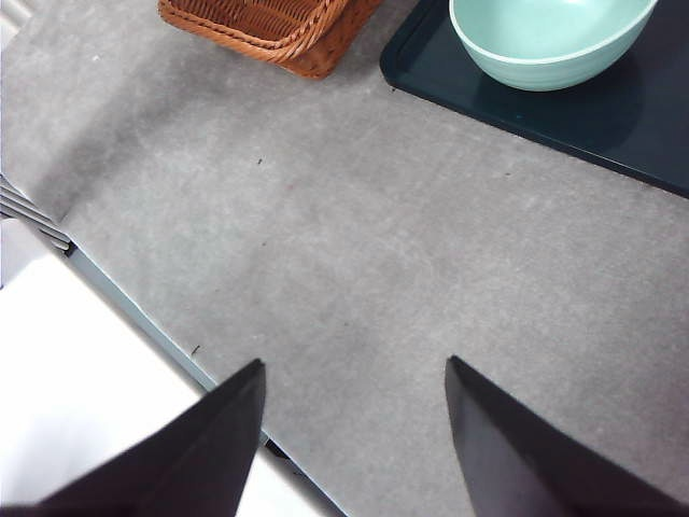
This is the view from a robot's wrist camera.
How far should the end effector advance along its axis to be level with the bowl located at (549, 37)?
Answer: 0.267 m
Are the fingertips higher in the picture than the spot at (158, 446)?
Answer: yes
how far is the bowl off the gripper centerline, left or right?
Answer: right 0.136 m
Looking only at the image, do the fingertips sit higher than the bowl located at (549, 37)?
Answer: no
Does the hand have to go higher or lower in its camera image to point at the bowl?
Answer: up
